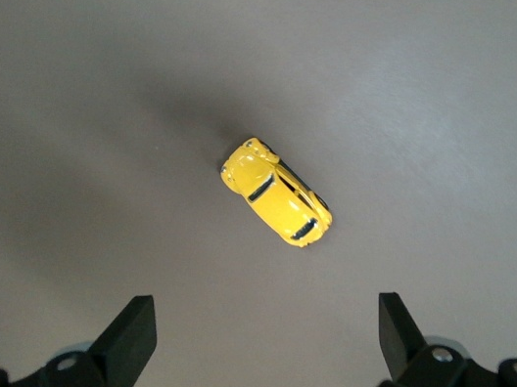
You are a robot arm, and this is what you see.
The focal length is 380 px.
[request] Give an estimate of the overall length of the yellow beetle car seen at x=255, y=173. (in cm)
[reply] roughly 9.9 cm
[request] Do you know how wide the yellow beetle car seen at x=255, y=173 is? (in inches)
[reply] roughly 1.7 in
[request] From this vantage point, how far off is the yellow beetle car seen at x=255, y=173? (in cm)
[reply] roughly 29.8 cm
